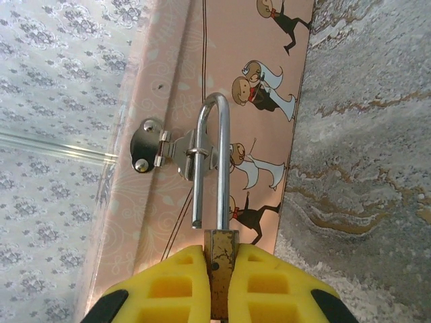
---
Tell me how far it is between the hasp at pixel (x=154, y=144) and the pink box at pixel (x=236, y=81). 5.7 centimetres
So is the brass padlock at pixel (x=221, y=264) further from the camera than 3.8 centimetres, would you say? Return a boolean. True
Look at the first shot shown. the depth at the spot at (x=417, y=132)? 8.8 centimetres
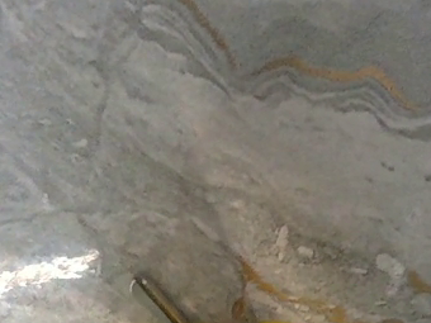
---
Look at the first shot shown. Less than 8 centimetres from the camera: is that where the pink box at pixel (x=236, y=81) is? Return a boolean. False
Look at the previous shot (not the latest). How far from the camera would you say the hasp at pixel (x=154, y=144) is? 10.7 centimetres
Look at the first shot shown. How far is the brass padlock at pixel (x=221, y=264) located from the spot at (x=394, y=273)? 5.7 centimetres
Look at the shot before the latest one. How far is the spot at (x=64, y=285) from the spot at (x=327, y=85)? 74.0 centimetres
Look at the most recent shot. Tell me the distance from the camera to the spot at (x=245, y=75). 8.0 centimetres
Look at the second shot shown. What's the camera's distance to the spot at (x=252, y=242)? 8.9 centimetres
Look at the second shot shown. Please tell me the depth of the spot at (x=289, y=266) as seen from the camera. 9.0 centimetres
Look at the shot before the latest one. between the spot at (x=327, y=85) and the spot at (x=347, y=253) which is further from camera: The spot at (x=327, y=85)
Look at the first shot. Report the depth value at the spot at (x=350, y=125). 11.2 centimetres
